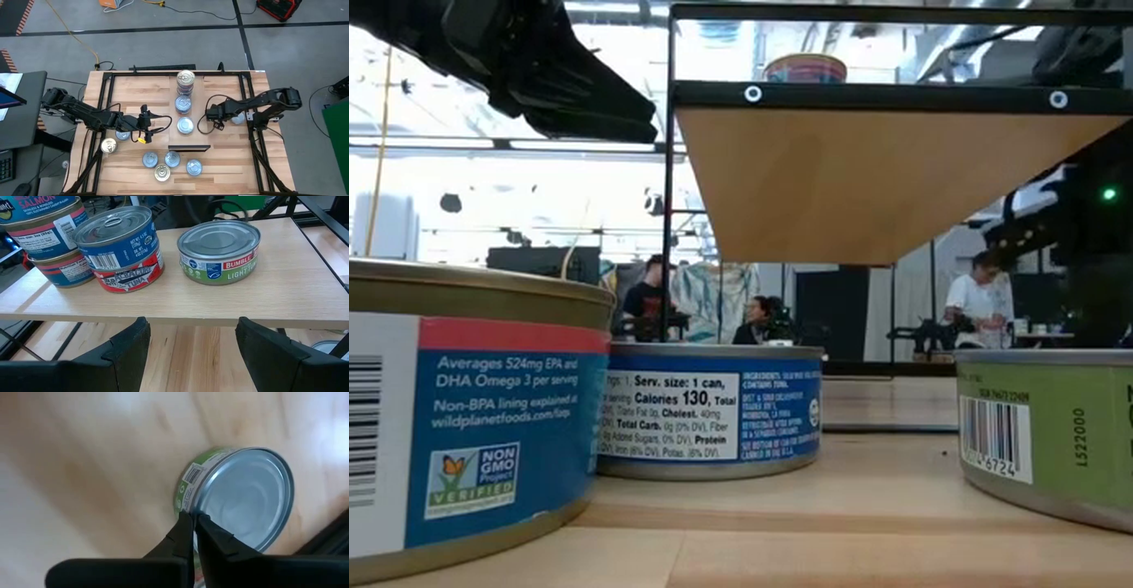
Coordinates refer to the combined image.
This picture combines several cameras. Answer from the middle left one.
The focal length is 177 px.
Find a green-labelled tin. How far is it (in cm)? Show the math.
Position in the image: (221, 251)
Edge pixels: (180, 255), (257, 249)
Size in the image = sqrt((257 - 180)^2 + (255 - 249)^2) = 77 px
True size: about 7.3 cm
Distance = focal length * true size / size in the image = 177 * 7.3 / 77 = 16.8 cm
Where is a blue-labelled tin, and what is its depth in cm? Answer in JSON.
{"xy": [120, 248], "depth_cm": 16.0}
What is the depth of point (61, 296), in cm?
21.0
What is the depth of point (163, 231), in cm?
31.2
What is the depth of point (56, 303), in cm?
19.9
